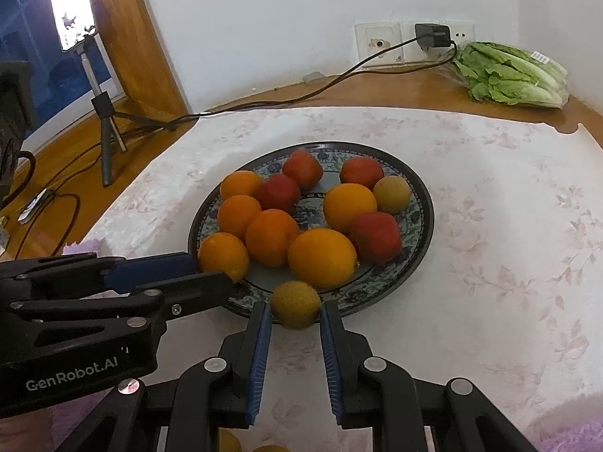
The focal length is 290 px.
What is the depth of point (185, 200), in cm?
27.8
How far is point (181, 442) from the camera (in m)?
0.048
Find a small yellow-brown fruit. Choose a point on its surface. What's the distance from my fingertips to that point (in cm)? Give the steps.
Where the fingertips would meet: pixel (299, 316), depth ≈ 12.9 cm
Small yellow-brown fruit: pixel (295, 304), depth ≈ 12.1 cm
Ahead = object depth - fingertip depth = 12.1 - 12.9 = -0.8 cm
Right of the fingertips ≈ -0.2 cm
Down from the fingertips ≈ -0.8 cm
Straight-line distance = √(ahead² + right² + down²) = √((-0.8)² + (-0.2)² + (-0.8)²) = 1.1 cm
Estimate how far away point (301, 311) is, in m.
0.120
